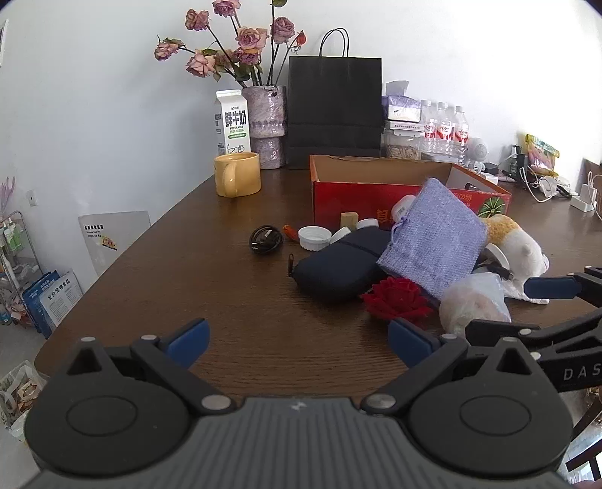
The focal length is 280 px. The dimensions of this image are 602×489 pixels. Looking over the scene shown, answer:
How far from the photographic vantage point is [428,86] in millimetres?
707

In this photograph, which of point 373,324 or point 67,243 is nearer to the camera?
point 373,324

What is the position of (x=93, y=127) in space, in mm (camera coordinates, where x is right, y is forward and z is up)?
(-800, 793, 478)

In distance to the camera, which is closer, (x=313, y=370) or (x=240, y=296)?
(x=313, y=370)

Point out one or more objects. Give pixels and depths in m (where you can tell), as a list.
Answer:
- coiled black cable (266, 239)
- small wooden block (347, 218): 0.365 m
- brown table (188, 271): 0.313 m

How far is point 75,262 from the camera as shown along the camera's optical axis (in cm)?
110.1

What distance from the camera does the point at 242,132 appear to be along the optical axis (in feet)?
2.204

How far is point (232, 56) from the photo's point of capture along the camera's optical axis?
0.592 m

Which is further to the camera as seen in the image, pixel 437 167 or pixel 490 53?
pixel 490 53

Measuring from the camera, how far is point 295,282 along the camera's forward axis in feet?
0.948

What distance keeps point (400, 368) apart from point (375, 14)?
0.923 meters

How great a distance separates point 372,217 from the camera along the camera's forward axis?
38.0cm

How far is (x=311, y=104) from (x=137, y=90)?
2.033 ft

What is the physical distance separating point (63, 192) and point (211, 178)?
0.883 metres

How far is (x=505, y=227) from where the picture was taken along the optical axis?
0.921 ft

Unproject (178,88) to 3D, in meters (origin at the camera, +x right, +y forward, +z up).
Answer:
(-0.396, 0.745, 0.529)

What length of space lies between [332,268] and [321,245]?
8.0 centimetres

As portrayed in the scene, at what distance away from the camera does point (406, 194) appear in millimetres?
359
